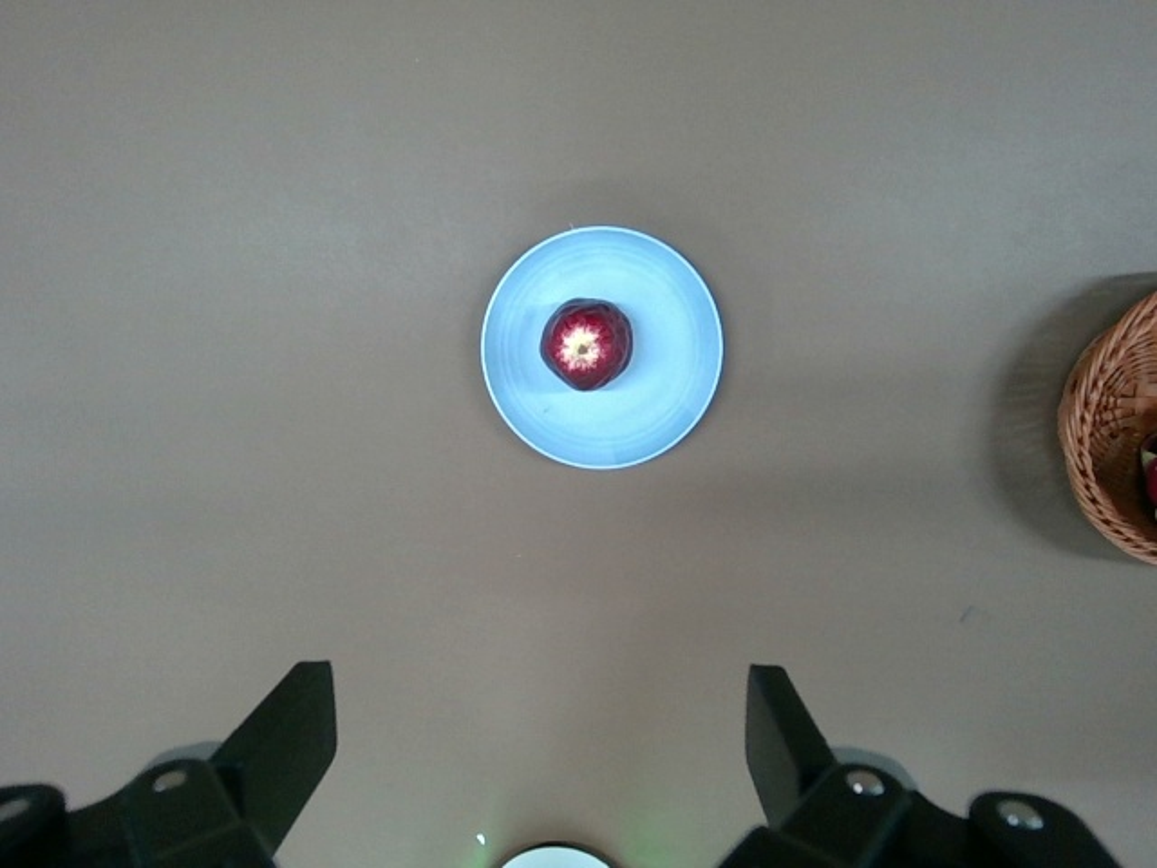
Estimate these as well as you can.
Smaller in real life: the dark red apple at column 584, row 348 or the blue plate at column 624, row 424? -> dark red apple
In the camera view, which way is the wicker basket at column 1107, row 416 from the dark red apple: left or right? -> right
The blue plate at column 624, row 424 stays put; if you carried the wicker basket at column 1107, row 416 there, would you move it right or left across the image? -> left
